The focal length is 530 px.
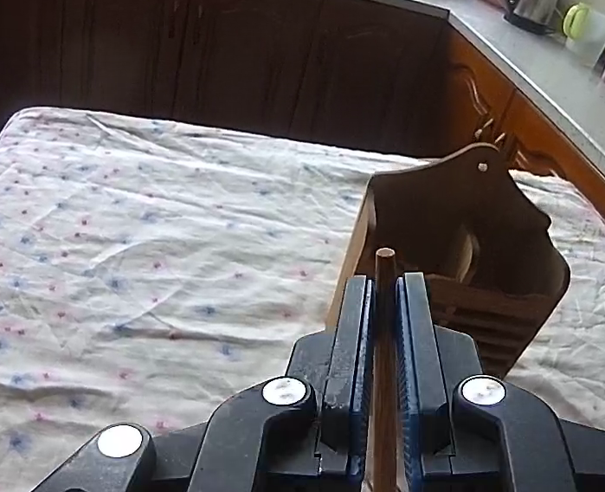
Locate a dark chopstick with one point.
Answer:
(383, 451)

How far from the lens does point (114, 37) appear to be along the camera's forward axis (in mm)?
1345

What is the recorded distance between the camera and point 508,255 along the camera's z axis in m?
0.389

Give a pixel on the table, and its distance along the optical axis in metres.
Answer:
[102, 235], 0.464 metres

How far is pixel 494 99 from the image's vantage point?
113.4 cm

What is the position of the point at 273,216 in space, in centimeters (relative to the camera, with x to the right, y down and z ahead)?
(-2.9, -2.9, 54.5)

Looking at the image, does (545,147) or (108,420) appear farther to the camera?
(545,147)

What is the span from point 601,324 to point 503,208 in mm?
249

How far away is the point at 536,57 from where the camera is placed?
3.880ft

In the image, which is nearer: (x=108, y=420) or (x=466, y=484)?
(x=466, y=484)

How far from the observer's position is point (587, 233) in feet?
2.152

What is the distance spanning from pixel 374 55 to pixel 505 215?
118.5cm

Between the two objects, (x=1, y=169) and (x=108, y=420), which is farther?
(x=1, y=169)

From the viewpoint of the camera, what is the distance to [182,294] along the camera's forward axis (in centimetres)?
43.7

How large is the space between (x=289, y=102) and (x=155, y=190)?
1069mm

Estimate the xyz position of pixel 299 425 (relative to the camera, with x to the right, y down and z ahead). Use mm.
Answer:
(-1, 28, 79)

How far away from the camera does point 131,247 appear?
1.514 feet

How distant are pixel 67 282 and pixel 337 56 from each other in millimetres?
1212

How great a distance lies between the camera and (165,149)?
589mm
